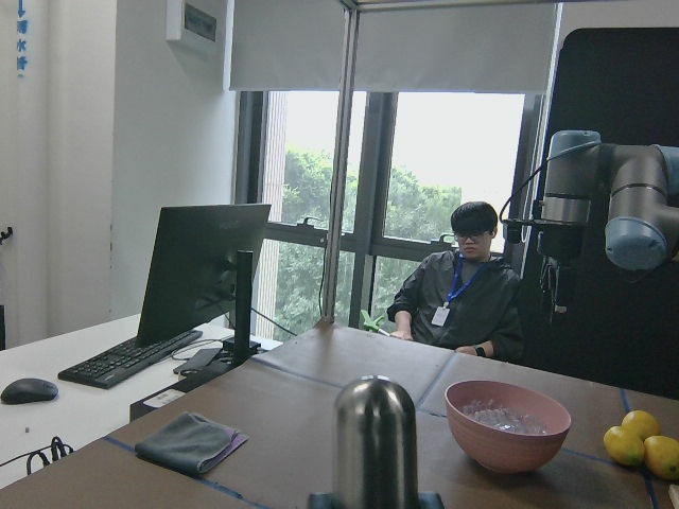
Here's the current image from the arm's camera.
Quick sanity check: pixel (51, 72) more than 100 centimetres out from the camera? Yep
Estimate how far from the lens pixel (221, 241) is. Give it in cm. 126.8 centimetres
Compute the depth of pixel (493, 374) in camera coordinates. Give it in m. 1.199 metres
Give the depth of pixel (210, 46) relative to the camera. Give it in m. 2.744 metres
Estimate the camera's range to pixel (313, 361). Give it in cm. 118.4 centimetres
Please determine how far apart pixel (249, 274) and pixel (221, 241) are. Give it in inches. 4.4 inches
